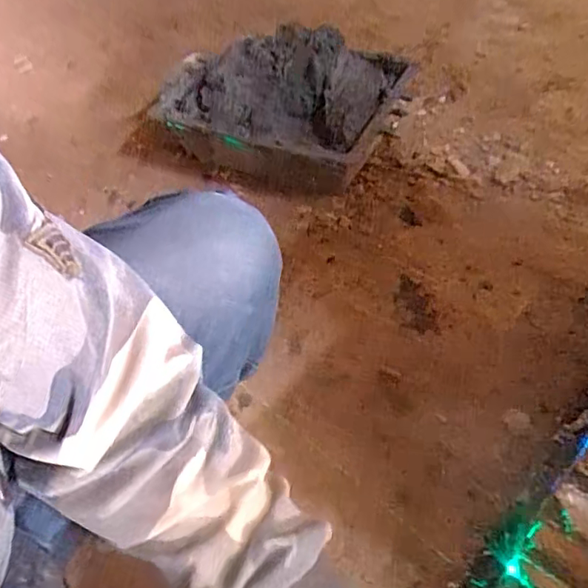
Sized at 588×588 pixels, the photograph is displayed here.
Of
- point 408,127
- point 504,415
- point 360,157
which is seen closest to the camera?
point 504,415

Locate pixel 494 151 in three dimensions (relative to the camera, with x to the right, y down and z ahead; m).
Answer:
(0.357, -0.254, 0.987)

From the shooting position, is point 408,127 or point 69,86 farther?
point 69,86

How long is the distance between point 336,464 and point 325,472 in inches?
0.68

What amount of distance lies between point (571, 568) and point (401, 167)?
698mm

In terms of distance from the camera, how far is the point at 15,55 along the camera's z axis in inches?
58.96

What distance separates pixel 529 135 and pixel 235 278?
806 mm

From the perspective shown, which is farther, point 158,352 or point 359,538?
point 359,538

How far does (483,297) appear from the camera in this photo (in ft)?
2.644

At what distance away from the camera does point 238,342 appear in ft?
1.445

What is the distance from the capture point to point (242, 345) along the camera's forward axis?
17.45 inches

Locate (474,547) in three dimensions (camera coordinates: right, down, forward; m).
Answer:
(0.193, 0.272, 0.593)

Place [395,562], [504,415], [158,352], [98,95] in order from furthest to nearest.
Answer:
[98,95], [504,415], [395,562], [158,352]

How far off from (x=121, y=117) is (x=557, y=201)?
0.879 metres

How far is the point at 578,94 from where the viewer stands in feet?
3.512

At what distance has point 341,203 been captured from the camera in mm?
925

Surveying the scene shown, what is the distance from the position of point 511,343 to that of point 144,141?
2.588 feet

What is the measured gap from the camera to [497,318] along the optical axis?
784mm

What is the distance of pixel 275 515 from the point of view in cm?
37.7

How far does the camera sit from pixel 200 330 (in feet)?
1.415

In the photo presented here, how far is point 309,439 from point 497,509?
22.7 cm

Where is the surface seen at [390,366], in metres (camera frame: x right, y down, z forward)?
(0.132, 0.099, 0.757)

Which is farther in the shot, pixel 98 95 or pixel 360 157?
pixel 98 95
